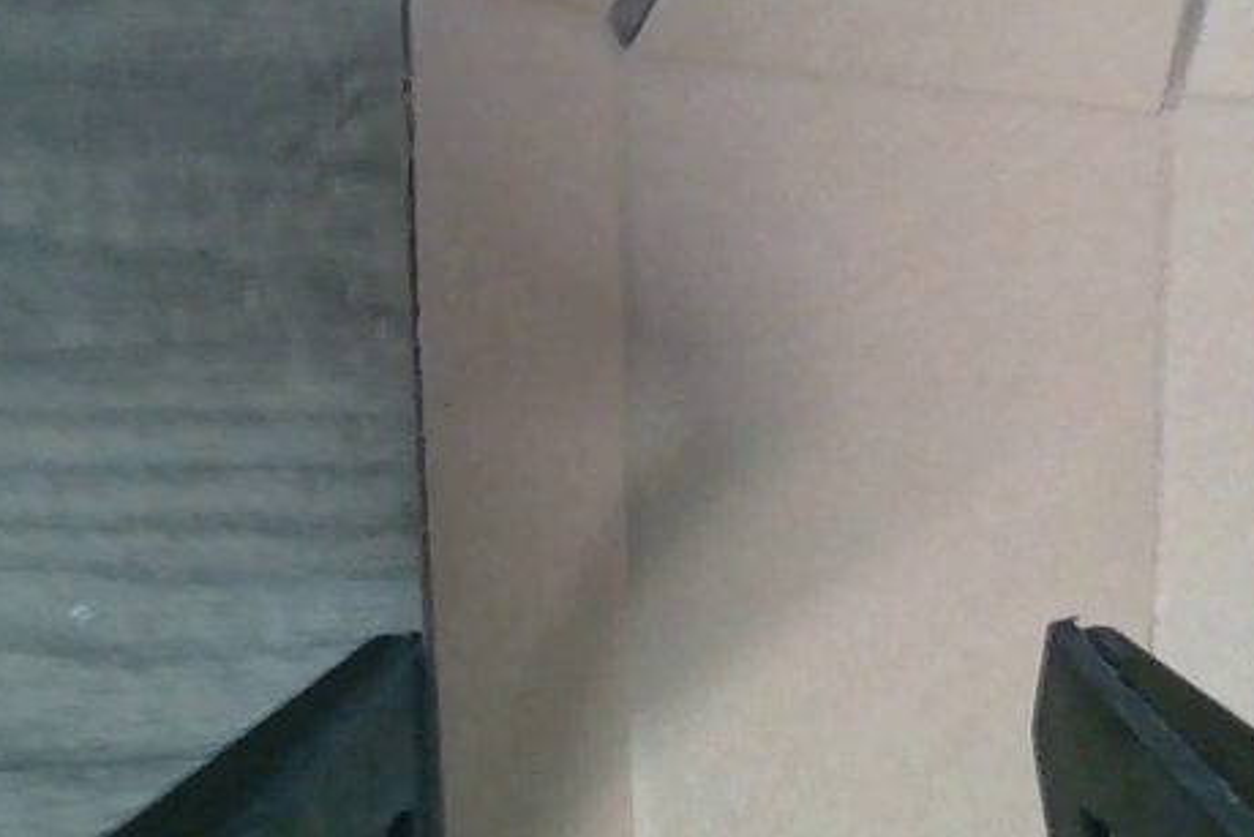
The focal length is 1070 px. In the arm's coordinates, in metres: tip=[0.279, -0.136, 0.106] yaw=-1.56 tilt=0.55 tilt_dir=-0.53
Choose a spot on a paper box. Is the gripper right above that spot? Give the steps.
Paper box: pixel (851, 323)
Where the gripper would land: (581, 523)
Error right in the image ≈ 0.051 m
Error up in the image ≈ 0.034 m
Image right, in the arm's axes = (cos(yaw), sin(yaw)) = (cos(-1.56), sin(-1.56)) = (0.011, -1.000)
Image up, in the arm's axes = (-sin(yaw), cos(yaw)) = (1.000, 0.011)
Move = error right × image right + error up × image up = 0.051 × (0.011, -1.000) + 0.034 × (1.000, 0.011) = (0.035, -0.051) m
New position = tip + move = (0.279, -0.136) + (0.035, -0.051) = (0.314, -0.187) m
Distance to move = √(0.035² + (-0.051)²) = 0.062 m
Lined up (within 0.02 m)? 0.062 ≥ 0.02, so no
